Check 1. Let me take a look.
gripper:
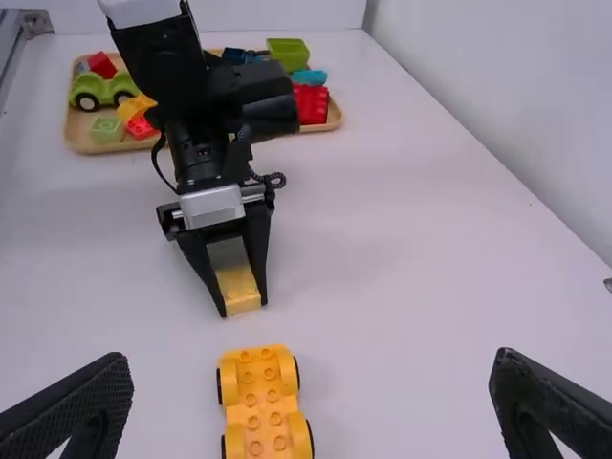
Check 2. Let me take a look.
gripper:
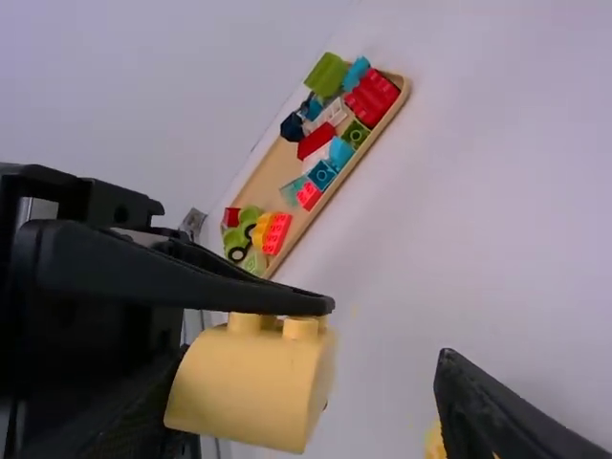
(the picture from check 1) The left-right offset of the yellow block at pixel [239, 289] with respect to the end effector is 0.062 m left.
